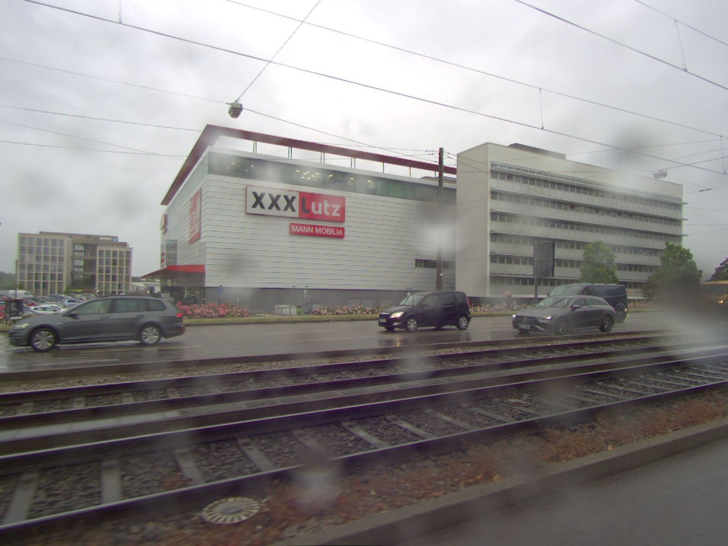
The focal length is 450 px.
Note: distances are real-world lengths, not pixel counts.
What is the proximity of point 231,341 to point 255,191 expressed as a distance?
62.9 meters

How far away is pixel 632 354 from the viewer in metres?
10.7

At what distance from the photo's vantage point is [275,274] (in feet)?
244

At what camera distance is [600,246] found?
47594 millimetres

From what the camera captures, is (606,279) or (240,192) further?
(240,192)

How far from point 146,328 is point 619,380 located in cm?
1189

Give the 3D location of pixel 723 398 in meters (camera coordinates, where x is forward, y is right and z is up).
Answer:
(6.39, 4.90, -1.65)

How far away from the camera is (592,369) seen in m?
9.49

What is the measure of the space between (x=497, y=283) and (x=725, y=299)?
45356mm

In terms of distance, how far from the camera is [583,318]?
17478 millimetres

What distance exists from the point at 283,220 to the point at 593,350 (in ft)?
222

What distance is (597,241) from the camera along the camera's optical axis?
47925mm

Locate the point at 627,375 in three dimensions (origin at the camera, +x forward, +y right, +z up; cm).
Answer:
(909, 516, -193)

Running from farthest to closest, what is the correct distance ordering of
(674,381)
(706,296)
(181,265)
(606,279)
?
(181,265) > (606,279) > (706,296) > (674,381)

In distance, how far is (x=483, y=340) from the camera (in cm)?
1333

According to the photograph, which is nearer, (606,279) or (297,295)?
(606,279)

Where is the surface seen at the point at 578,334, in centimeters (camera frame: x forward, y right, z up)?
(1563, 727, -200)

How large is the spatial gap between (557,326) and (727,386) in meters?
9.14

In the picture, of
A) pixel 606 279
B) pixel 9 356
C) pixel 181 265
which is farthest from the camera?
pixel 181 265

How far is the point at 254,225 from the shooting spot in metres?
72.9

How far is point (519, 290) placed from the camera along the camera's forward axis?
3128 inches

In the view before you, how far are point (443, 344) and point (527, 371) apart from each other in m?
3.85

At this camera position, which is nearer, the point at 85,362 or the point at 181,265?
the point at 85,362
